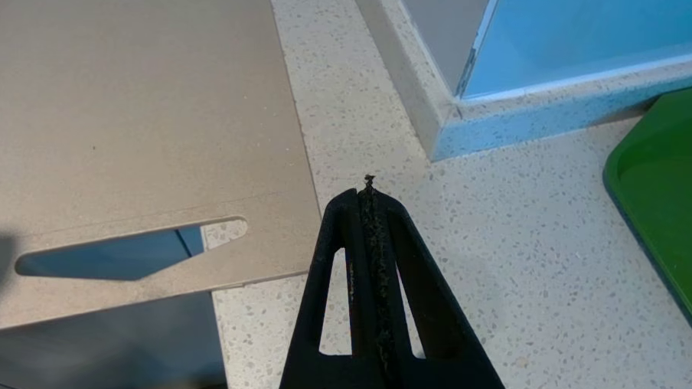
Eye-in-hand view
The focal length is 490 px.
i need the depth for the point at (643, 289)
Roughly is fine. Spell it out. -> Three hundred twenty-five millimetres.
If you measured straight from the point at (111, 216) to the point at (157, 98) with a ruler, what would you get? Roughly is fine. Spell it out. -> One hundred six millimetres.
The point at (125, 387) and the point at (578, 145): distance? Roughly is fine. Spell it out. -> Eight hundred thirty millimetres.
Identify whichever of the point at (111, 216) and the point at (125, 387) lies farther from the camera. -> The point at (125, 387).
Let me know the depth of the point at (578, 145). Roughly is fine. Spell it out. -> Three hundred eighty-one millimetres.
